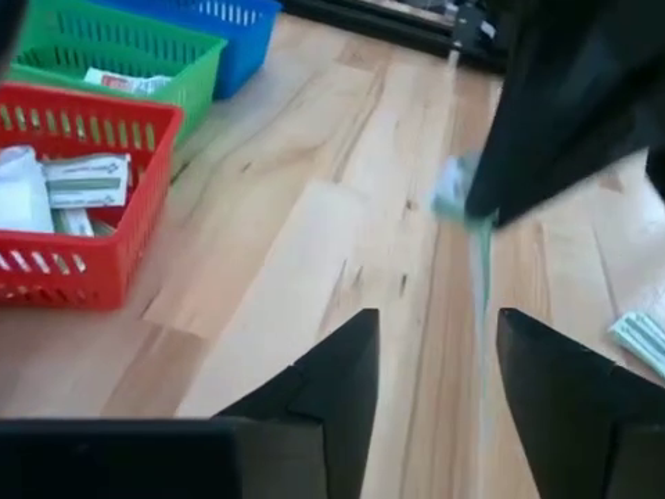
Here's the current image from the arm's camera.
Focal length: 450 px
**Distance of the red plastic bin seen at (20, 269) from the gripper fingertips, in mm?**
178 millimetres

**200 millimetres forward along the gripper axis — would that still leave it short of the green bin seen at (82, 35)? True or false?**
true

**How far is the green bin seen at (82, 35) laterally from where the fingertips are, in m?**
0.248 metres left

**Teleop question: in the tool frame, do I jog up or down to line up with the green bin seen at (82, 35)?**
up

